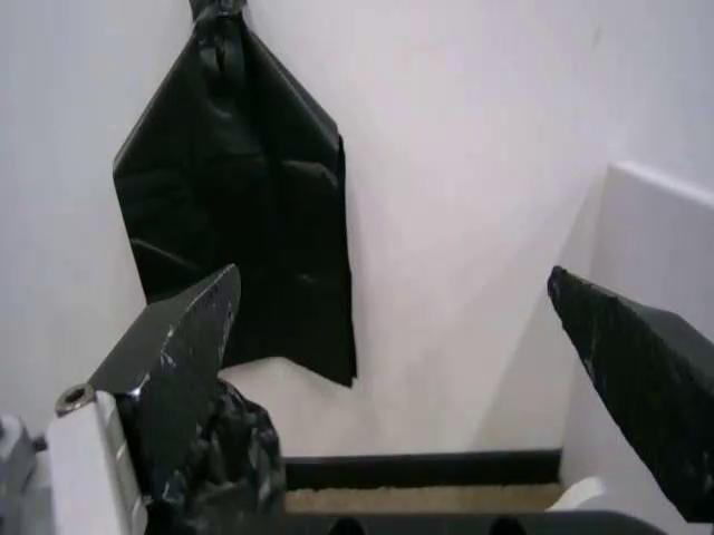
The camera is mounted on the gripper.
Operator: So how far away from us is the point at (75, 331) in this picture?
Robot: The depth is 574 millimetres.
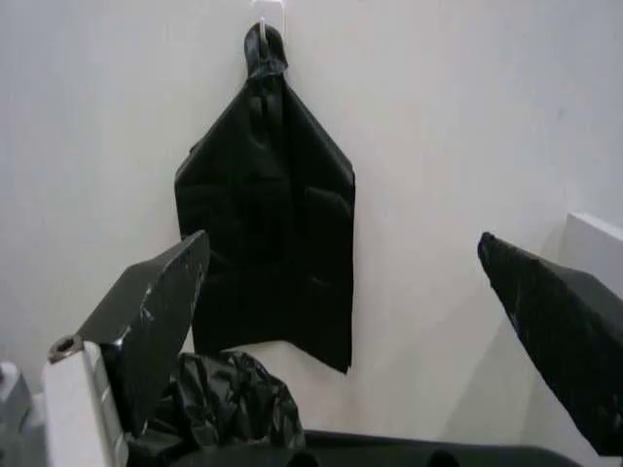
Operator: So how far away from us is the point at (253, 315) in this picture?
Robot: The depth is 582 millimetres.
